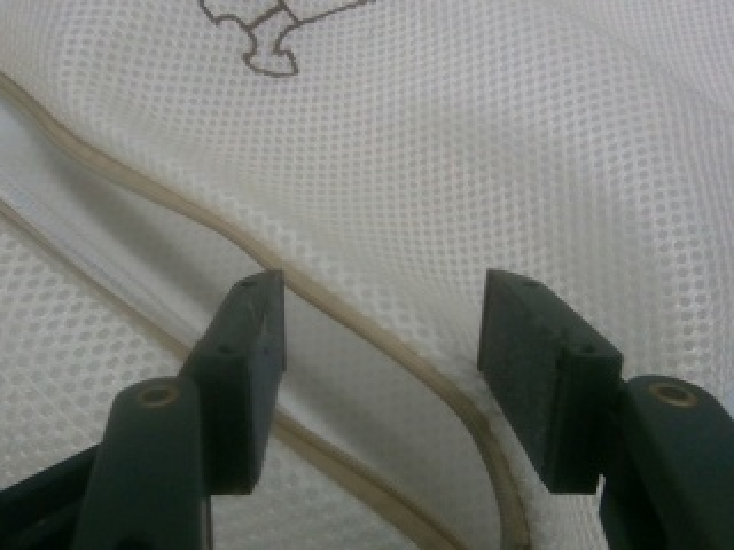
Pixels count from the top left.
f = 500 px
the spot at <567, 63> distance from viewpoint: 182 mm
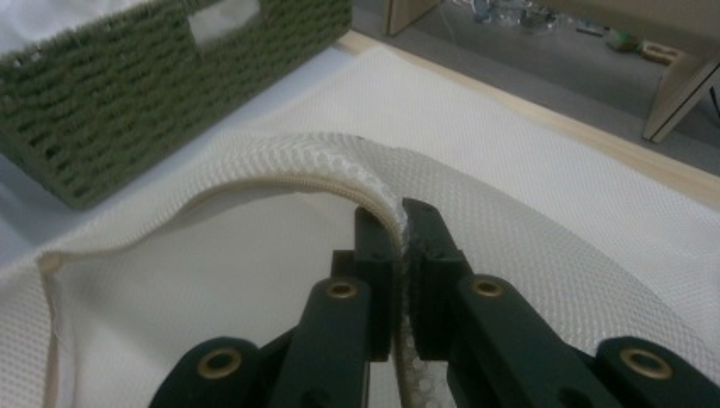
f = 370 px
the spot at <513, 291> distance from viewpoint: 70 mm
